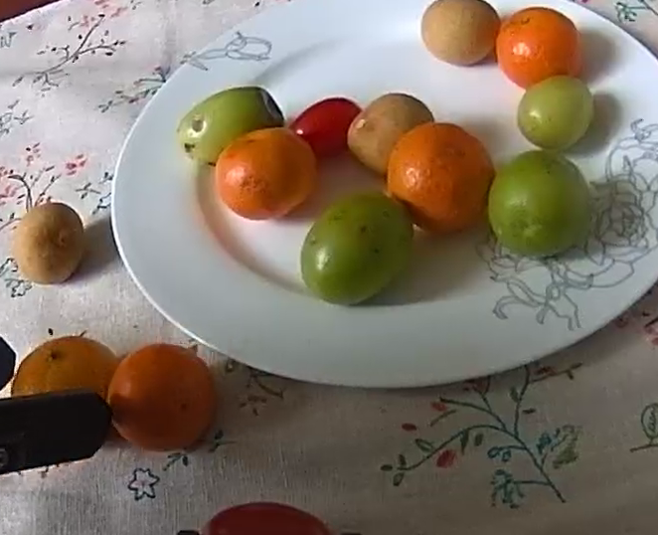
Please estimate how far pixel 507,355 lies from pixel 190,192. I need it in cm. Tell me briefly.
The distance of pixel 507,355 from pixel 190,192 is about 12.7 cm.
I want the depth gap: how far behind pixel 507,355 is pixel 22,121? I need it in cm. Tell me briefly.
The range offset of pixel 22,121 beyond pixel 507,355 is 14.7 cm.
What distance is pixel 109,450 from the camera at? I need it in cm. Tell me briefly.
From the lens, pixel 109,450 is about 20.4 cm away.
Tell me how far into the scene pixel 284,390 sits, measured from the camera. I need it in cm. Tell me briefly.
The distance from the camera to pixel 284,390 is 20.7 cm.
